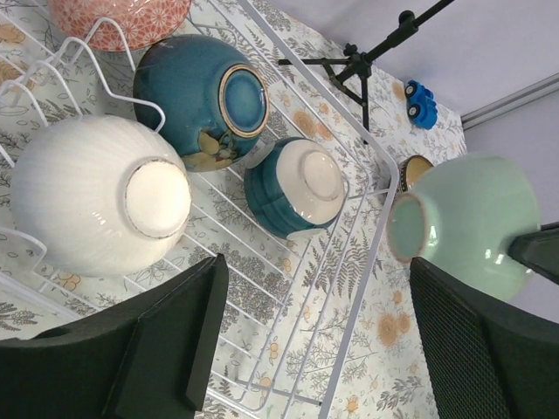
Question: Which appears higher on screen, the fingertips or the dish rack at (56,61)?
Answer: The dish rack at (56,61).

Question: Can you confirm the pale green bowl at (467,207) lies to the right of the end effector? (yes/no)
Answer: Yes.

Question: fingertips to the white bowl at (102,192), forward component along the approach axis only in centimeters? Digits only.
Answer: 7.3

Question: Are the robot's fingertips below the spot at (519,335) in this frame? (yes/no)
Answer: No.

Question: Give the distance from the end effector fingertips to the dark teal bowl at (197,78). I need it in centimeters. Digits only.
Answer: 21.1

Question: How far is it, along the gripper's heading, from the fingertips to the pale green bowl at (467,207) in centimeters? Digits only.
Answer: 7.9

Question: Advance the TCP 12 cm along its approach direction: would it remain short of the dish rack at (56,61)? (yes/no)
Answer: Yes.

